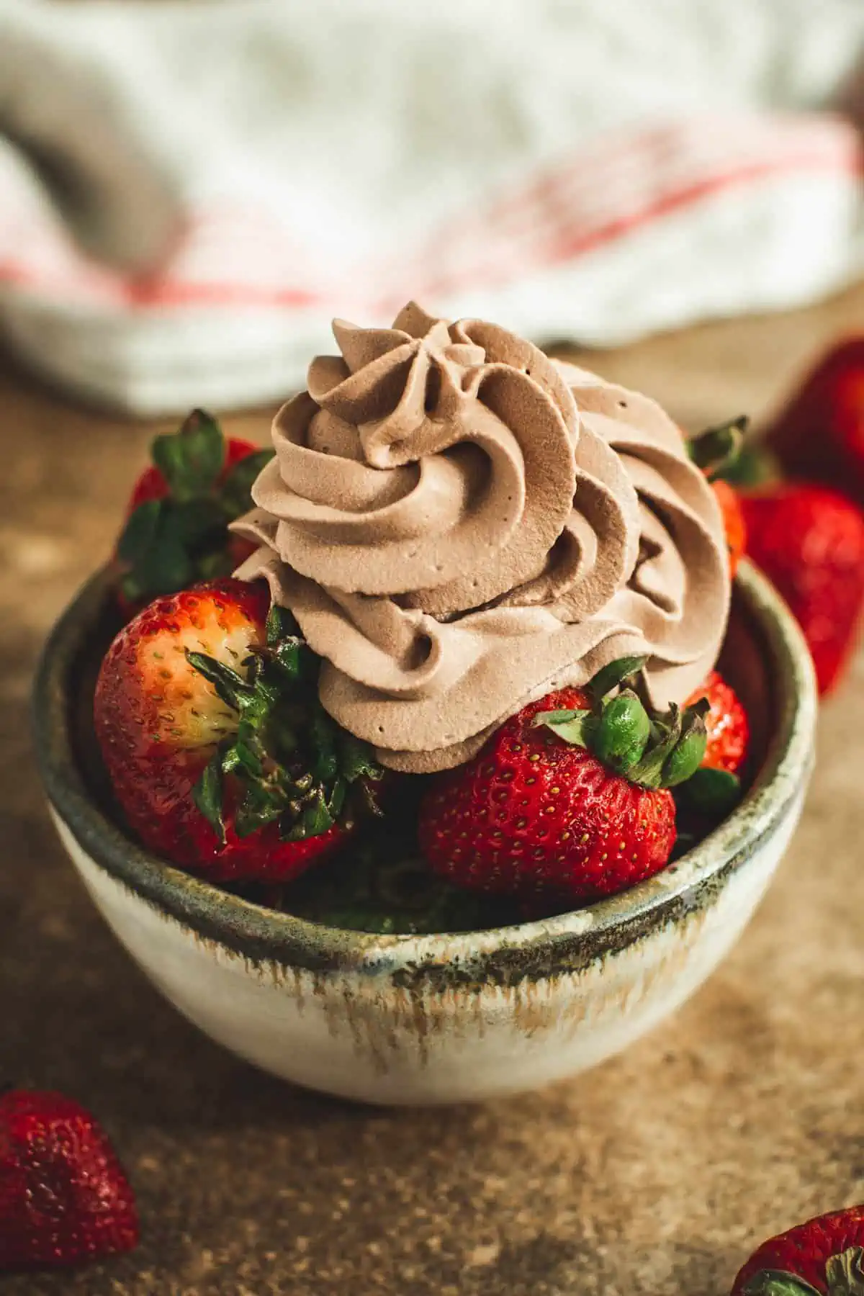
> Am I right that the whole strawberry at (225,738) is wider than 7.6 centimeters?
No.
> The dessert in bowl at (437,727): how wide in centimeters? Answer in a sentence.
The span of the dessert in bowl at (437,727) from edge to edge is 11.7 centimeters.
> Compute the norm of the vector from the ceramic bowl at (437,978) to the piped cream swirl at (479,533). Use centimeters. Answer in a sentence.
A string stretched from the ceramic bowl at (437,978) to the piped cream swirl at (479,533) would measure 7.0 centimeters.
